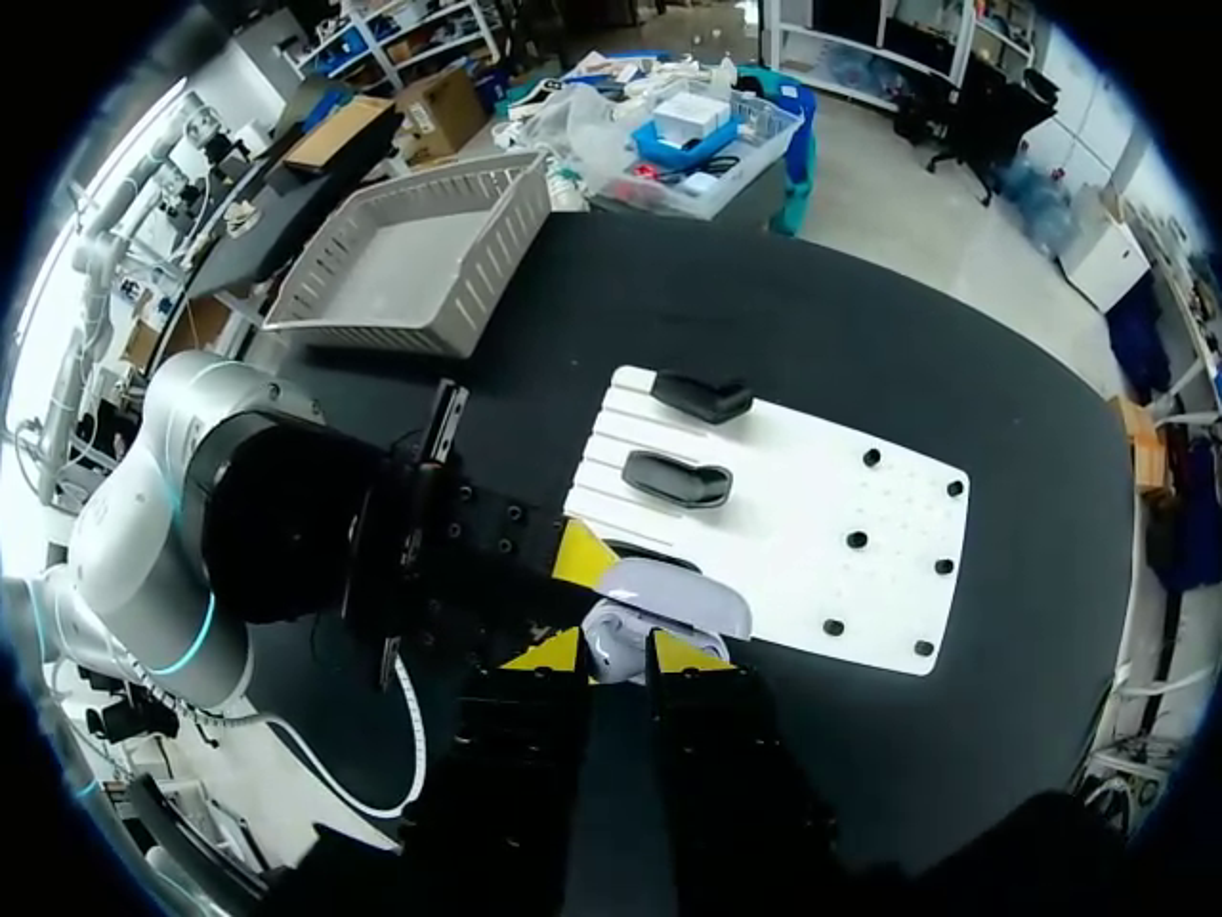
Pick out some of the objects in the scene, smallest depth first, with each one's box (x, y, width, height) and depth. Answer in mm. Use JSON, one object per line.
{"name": "white plastic board", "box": [565, 367, 405, 307], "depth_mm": 241}
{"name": "black plastic part", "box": [622, 451, 111, 57], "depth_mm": 247}
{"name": "black plastic part", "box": [651, 373, 103, 53], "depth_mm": 254}
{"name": "gray plastic basket", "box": [263, 153, 287, 204], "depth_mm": 397}
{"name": "blue tray", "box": [632, 115, 107, 55], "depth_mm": 497}

